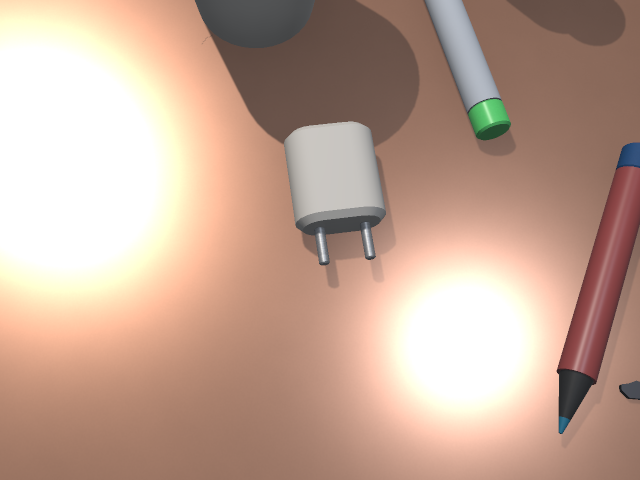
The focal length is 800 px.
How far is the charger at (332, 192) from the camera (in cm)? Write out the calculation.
Physical span ≈ 3.7 cm
Endpoints: (292, 199), (380, 186)
Apparent span = √((380 - 292)² + (199 - 186)²) = 89 px
Distance = focal length × physical span / apparent span = 800 × 3.7 / 89 = 33.3 cm
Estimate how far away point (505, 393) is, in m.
0.321
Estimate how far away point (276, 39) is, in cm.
36.8
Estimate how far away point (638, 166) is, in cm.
34.2
